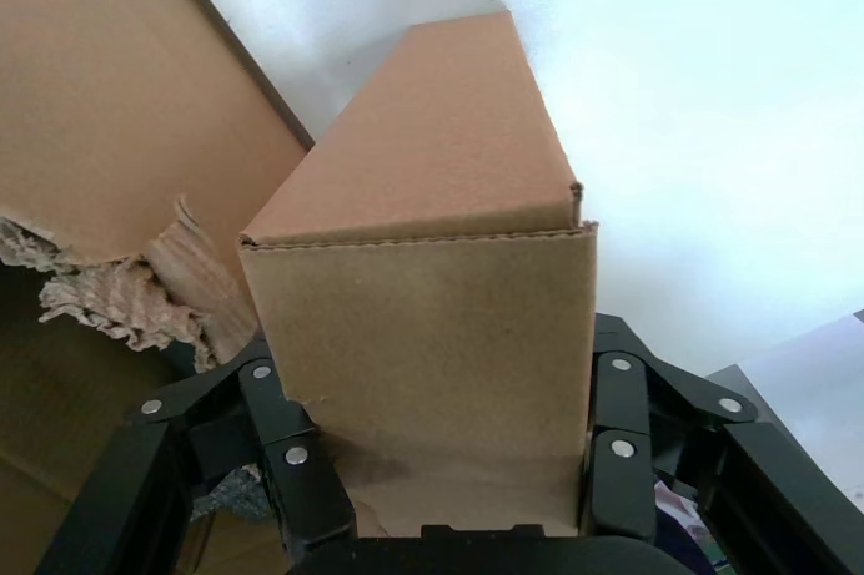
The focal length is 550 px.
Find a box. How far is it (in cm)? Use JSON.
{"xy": [417, 253], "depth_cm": 8.2}
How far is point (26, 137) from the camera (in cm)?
12.4
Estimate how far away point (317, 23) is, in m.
0.255
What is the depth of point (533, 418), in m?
0.096
